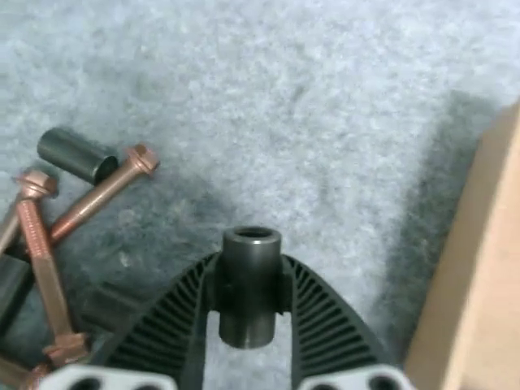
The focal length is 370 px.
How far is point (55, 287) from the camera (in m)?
0.158
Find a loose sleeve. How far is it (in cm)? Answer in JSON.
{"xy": [72, 155], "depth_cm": 17.7}
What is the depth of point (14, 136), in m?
0.194
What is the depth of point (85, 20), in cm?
22.6
